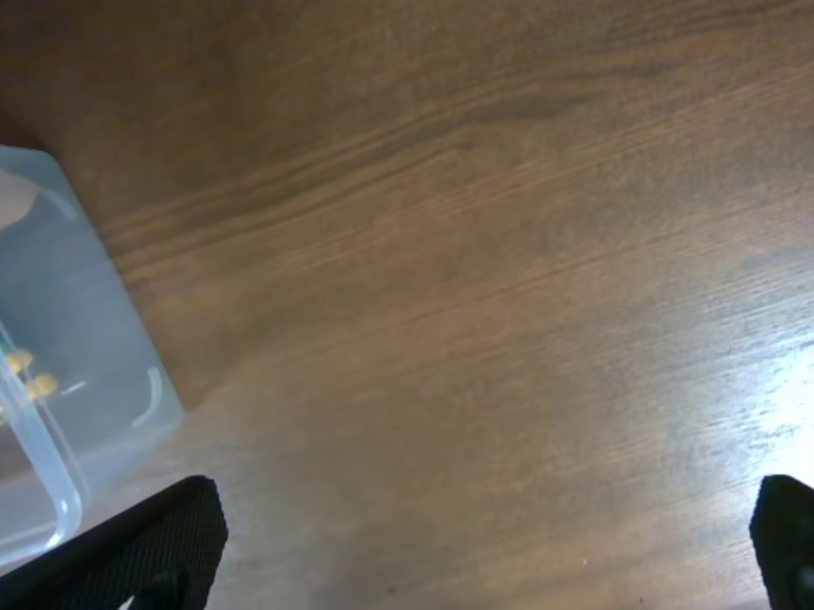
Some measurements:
remaining TCP advance to the container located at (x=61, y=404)? around 12.2 cm
Is the container located at the right of the gripper, in this picture? no
